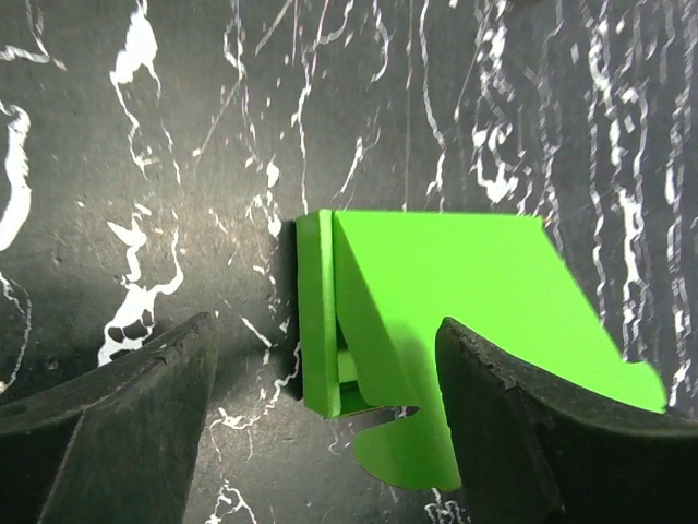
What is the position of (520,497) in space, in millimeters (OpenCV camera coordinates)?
(30, 41, 82)

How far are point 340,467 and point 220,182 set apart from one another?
135 millimetres

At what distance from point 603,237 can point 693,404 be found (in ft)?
0.547

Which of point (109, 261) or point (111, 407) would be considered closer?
point (111, 407)

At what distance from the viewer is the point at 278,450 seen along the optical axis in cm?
19.6

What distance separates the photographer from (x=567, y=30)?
0.304 m

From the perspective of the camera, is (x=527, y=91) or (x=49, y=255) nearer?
(x=49, y=255)

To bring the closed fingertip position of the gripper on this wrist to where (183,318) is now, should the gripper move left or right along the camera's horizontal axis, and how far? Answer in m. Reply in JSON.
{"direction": "left", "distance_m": 0.056}

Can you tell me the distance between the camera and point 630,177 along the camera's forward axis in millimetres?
334

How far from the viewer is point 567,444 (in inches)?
2.61

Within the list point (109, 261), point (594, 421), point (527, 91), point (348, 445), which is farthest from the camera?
point (527, 91)

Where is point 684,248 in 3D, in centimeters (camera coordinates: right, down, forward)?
(25.6, -1.0, 36.7)

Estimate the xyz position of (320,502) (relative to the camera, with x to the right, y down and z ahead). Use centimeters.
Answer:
(-1.3, 10.6, 20.5)

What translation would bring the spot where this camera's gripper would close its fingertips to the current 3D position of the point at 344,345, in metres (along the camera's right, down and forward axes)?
(0.006, 0.014, 0.038)

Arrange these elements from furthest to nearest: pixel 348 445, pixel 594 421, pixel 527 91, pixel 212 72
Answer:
1. pixel 527 91
2. pixel 348 445
3. pixel 212 72
4. pixel 594 421

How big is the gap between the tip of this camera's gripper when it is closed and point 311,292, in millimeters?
41

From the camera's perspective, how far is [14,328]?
151 mm

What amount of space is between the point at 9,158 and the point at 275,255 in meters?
0.100

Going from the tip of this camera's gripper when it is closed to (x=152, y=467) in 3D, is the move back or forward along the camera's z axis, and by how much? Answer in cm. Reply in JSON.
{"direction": "back", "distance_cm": 5.7}

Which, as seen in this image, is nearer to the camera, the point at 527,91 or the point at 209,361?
the point at 209,361

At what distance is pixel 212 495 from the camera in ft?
0.596

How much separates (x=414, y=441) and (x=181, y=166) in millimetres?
130

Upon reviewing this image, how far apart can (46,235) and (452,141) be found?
192mm

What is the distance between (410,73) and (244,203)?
112 millimetres

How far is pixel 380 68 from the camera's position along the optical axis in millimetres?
229

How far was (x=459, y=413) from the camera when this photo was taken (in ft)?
0.390

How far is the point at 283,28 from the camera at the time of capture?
0.204m
